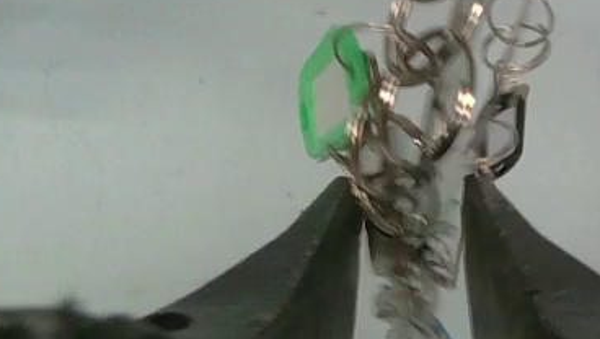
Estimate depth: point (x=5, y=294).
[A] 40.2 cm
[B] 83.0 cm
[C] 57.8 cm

[A] 40.2 cm

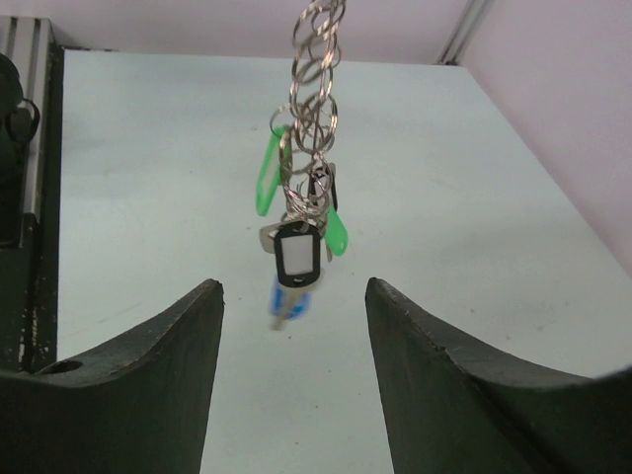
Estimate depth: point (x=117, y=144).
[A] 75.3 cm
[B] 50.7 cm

[B] 50.7 cm

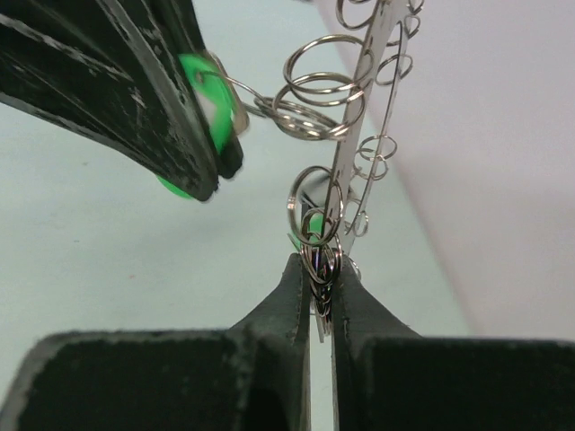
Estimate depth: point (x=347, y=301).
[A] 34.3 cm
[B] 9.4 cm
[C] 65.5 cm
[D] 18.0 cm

[B] 9.4 cm

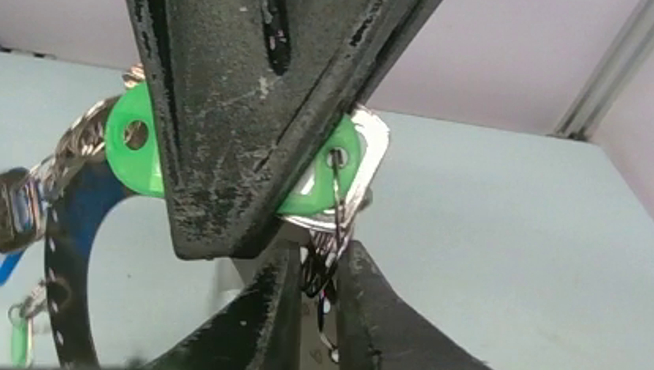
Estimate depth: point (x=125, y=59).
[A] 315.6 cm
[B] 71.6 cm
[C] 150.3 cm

[B] 71.6 cm

